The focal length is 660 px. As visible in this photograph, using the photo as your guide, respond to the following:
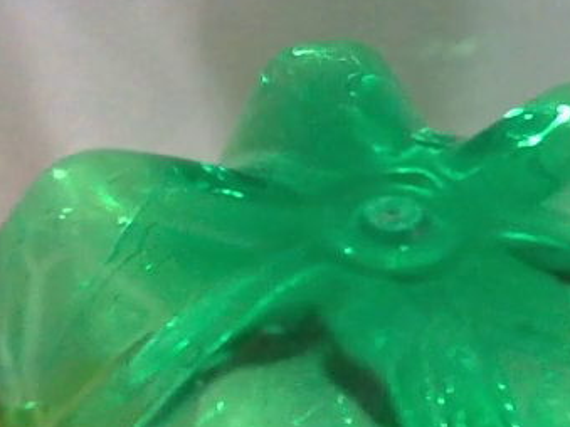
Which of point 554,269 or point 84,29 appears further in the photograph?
point 84,29

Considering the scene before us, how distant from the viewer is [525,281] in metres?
0.07

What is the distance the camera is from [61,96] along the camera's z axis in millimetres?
104

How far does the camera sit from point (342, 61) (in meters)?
0.09

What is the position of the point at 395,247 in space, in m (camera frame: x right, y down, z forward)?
(0.013, 0.004, 0.075)

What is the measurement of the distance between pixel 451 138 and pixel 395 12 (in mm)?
20

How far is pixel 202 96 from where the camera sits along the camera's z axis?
98 mm

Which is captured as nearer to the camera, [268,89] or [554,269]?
[554,269]

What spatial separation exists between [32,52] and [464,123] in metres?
0.06

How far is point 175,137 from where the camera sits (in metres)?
0.10

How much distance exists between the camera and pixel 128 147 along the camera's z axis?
10.7cm

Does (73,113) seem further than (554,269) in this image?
Yes

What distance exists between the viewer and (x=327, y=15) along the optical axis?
86 millimetres

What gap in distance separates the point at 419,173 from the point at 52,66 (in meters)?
0.06

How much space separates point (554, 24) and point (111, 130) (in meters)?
0.07

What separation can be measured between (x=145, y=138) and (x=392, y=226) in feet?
0.15

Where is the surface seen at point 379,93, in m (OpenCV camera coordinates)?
(0.013, -0.017, 0.090)

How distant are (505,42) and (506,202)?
0.02m

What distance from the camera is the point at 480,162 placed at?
0.282 feet

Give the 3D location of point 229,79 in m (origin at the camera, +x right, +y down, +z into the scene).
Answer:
(-0.008, -0.019, 0.096)

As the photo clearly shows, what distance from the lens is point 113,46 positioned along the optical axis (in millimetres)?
96
